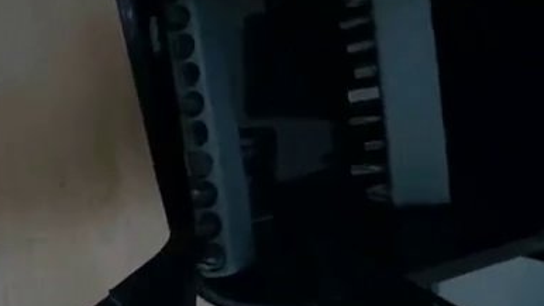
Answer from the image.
Up or down in the image: which way must the open black bit case located at column 319, row 129 move to reach the grey socket strip located at column 213, row 234? Answer in JSON. Answer: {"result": "down"}
Moving the open black bit case located at column 319, row 129 horizontally to reach the grey socket strip located at column 213, row 234: right or left? Answer in JSON. Answer: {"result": "left"}
